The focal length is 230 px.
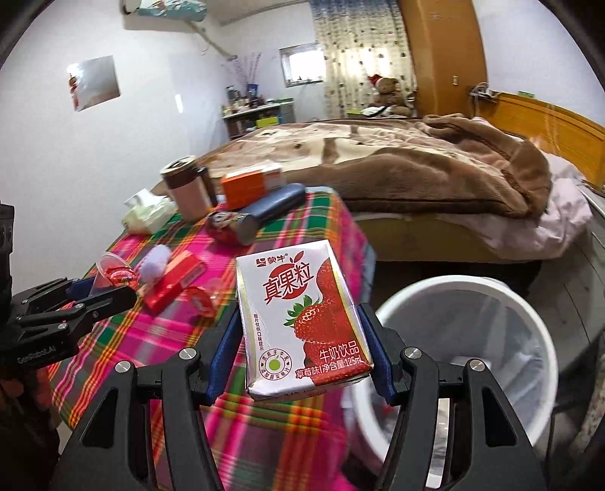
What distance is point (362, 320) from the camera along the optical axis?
0.098 metres

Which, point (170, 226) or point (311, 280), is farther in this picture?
point (170, 226)

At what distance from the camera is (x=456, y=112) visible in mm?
1316

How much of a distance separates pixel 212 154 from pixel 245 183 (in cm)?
90.2

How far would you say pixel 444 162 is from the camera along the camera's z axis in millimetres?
546

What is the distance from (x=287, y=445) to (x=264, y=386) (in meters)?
0.119

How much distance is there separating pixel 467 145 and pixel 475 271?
0.616m

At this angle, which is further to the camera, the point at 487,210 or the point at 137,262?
the point at 487,210

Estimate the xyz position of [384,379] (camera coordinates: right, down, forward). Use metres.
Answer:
(0.031, 0.046, 0.070)

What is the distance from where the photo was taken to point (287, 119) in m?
2.310

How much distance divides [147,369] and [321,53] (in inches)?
114.90

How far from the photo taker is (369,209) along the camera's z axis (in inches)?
24.10

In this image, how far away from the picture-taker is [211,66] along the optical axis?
1.850m

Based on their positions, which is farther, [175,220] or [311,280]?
[175,220]

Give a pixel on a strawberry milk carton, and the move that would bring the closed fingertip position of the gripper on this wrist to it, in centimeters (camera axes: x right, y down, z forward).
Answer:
(303, 321), offset (0.2, -0.6, -3.4)

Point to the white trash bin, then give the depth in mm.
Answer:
(473, 321), 231 mm

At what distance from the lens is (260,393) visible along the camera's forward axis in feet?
0.254

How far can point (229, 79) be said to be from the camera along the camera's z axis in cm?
219.2

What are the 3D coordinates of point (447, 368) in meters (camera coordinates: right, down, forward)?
(0.058, 0.045, 0.067)
